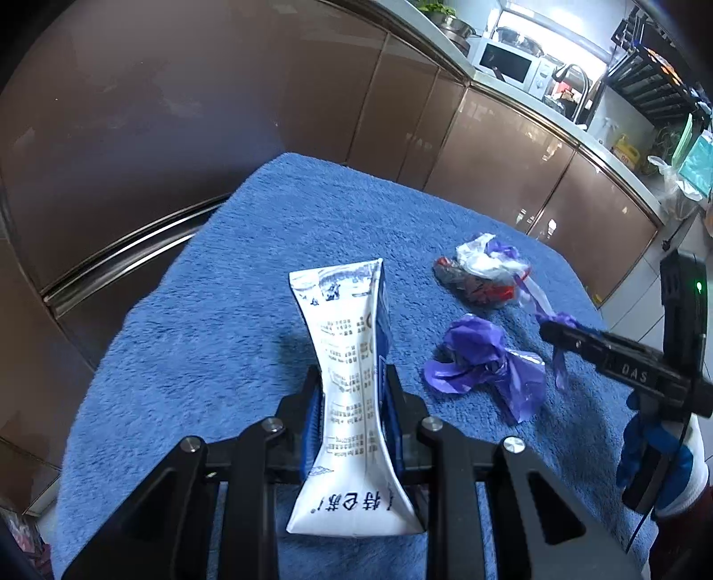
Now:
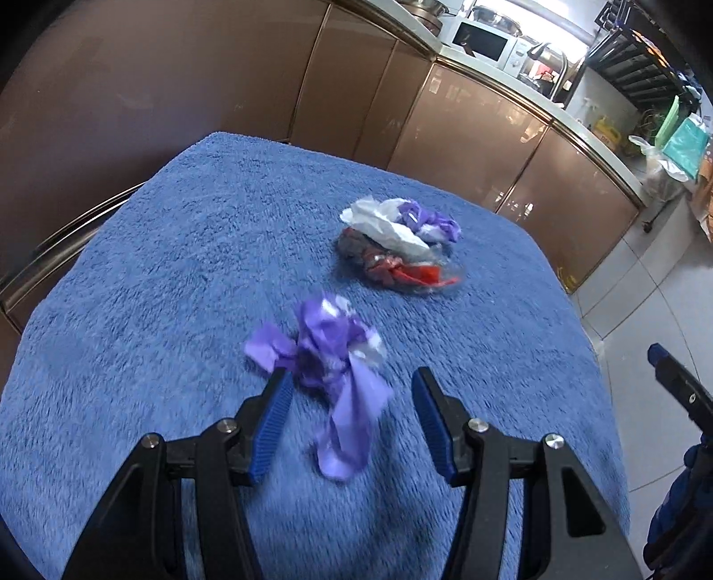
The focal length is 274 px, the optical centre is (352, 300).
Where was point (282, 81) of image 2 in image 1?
[345, 107]
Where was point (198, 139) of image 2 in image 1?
[270, 158]
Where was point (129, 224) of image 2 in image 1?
[229, 239]
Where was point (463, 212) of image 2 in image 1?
[515, 241]
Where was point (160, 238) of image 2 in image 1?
[272, 256]
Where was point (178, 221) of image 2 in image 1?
[286, 242]
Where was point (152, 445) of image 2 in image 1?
on the gripper
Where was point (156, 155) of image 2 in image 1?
[230, 170]
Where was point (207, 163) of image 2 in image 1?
[290, 185]
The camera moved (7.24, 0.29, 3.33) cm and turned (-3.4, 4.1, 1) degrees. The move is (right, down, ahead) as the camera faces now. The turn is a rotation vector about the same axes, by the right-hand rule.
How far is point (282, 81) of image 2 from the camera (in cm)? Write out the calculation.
Match in image 1: (345, 107)
Lens distortion: too large to triangulate
Depth by eye ~ 33.9 cm
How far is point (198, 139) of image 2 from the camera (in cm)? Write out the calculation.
Match in image 1: (270, 158)
Lens distortion: too large to triangulate
Depth by eye ~ 29.8 cm
